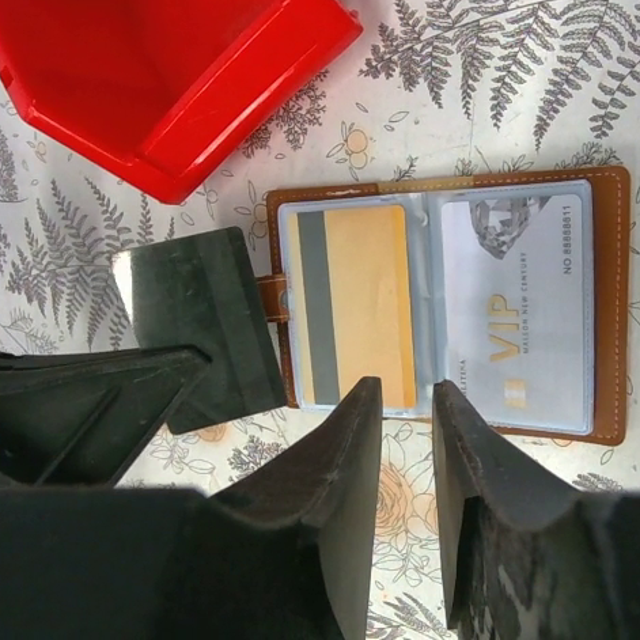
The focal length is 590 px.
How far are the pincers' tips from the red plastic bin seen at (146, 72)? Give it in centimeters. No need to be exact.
23 centimeters
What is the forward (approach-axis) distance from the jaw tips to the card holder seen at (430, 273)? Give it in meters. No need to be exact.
0.08 meters
